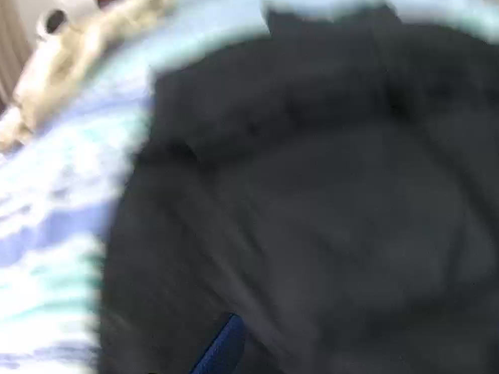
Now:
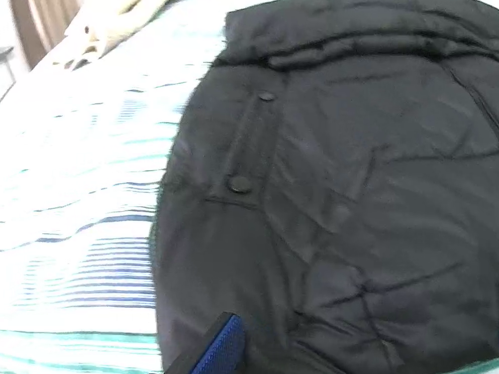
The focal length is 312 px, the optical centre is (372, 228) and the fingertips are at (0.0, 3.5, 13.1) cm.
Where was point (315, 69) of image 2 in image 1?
[250, 161]
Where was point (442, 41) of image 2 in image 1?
[410, 95]
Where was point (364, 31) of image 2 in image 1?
[308, 91]
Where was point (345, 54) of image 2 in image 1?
[286, 135]
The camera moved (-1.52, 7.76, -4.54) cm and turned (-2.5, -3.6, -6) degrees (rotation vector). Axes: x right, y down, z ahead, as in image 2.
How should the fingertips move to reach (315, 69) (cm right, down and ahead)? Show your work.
In image 1: (250, 161)
Lens distortion: too large to triangulate
Estimated depth ≈ 23.5 cm
Right of the camera ≈ -4.8 cm
Down from the camera ≈ -13.4 cm
Offset = (right, down, depth) - fingertips = (-4.8, -13.4, 23.5) - (0.0, 3.5, 13.1) = (-4.8, -16.9, 10.4) cm
If I closed now, would that point be between the fingertips? no
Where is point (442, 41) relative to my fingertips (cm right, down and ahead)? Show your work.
In image 1: (410, 95)
Lens distortion: too large to triangulate
Estimated depth ≈ 26.7 cm
Right of the camera ≈ 7.1 cm
Down from the camera ≈ -18.8 cm
Offset = (right, down, depth) - fingertips = (7.1, -18.8, 26.7) - (0.0, 3.5, 13.1) = (7.1, -22.3, 13.6) cm
If I closed now, would that point be between the fingertips? no
